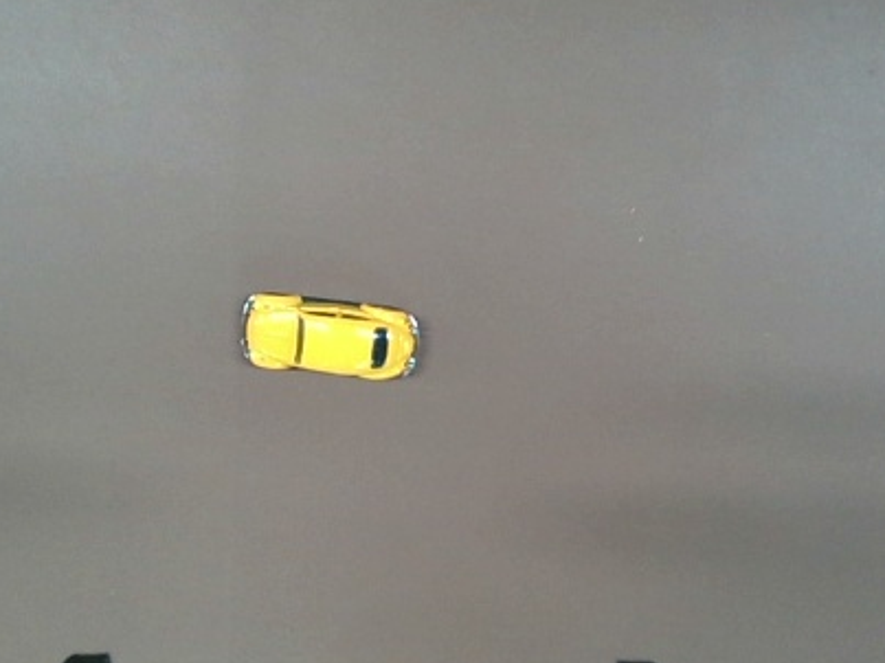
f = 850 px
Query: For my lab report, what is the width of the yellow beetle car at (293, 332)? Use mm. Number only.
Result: 44
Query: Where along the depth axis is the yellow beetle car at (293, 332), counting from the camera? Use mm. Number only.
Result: 527
